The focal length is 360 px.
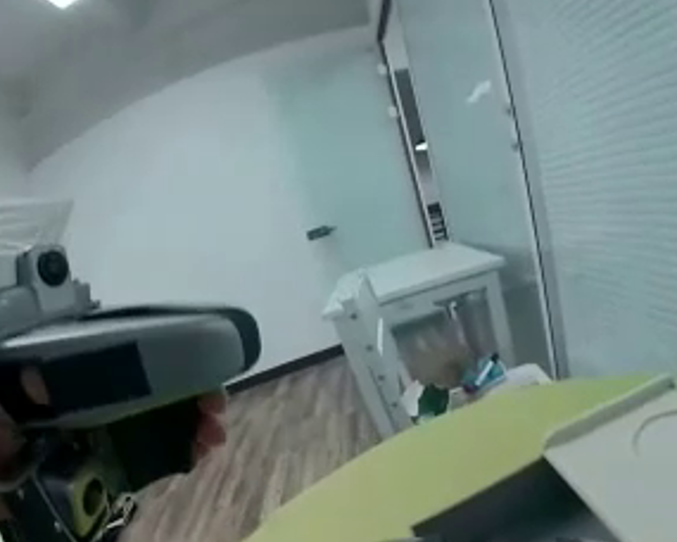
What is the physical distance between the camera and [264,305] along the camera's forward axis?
3.098m

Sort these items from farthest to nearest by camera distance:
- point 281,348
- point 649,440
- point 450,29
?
point 281,348, point 450,29, point 649,440

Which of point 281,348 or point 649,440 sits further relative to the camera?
point 281,348

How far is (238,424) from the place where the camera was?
251.5 centimetres

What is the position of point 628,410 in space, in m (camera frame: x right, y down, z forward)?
(0.220, 0.103, 0.201)

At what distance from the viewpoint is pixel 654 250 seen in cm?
48.7

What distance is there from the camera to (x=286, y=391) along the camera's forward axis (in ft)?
9.125

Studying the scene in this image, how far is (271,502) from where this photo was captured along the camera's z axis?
5.013 ft

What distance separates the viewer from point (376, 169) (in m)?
2.944

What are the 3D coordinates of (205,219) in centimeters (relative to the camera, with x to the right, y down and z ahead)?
(-104.4, -41.0, 306.2)

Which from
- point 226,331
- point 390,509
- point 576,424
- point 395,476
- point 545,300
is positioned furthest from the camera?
point 545,300

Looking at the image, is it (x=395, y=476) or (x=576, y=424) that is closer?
(x=576, y=424)

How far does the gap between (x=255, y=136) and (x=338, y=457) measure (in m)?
2.397

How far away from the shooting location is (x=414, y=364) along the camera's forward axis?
7.909 ft

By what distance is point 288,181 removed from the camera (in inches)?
117.86

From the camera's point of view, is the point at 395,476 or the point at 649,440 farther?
the point at 395,476

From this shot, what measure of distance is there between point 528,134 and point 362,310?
2.165ft

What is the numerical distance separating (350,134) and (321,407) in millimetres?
2028

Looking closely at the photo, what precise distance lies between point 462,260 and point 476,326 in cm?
79.2

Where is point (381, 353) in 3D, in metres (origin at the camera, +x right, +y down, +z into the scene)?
(0.082, 0.165, 0.733)

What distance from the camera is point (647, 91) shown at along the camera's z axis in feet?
1.431

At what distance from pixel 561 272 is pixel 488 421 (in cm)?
68.1

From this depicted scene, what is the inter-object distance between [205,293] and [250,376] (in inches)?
30.14
